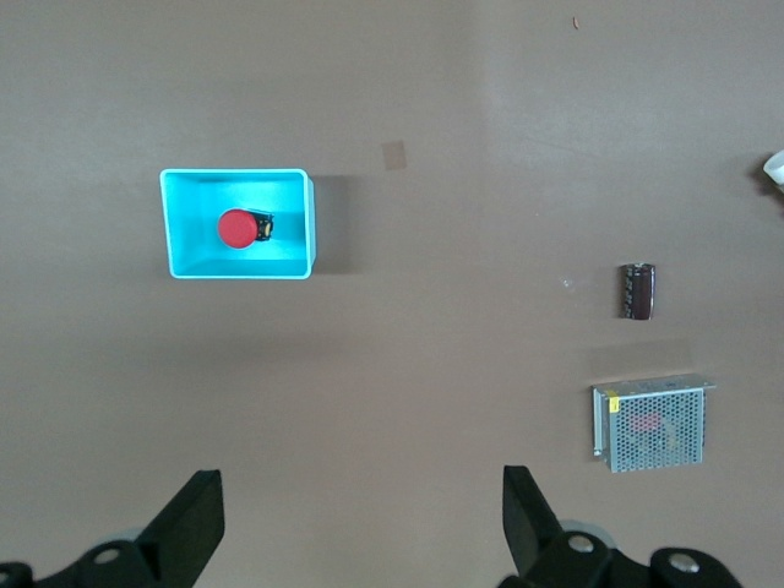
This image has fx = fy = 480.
(1) Does the end effector have to travel left to line up with the box at pixel (311, 222)?
Solution: Yes
(2) Determine if the end effector, advanced 0.5 m along its pointing direction, would still be short of the box at pixel (311, 222).
Solution: No
(3) Moving forward 0.71 m along where it's aimed, does the hand stay short of the button at pixel (237, 229)?
Solution: No
(4) how about the button at pixel (237, 229), up or down from the tool axis in the gripper cam?
Solution: up
(5) So is the button at pixel (237, 229) left of the fingers, or right of them?
Solution: left
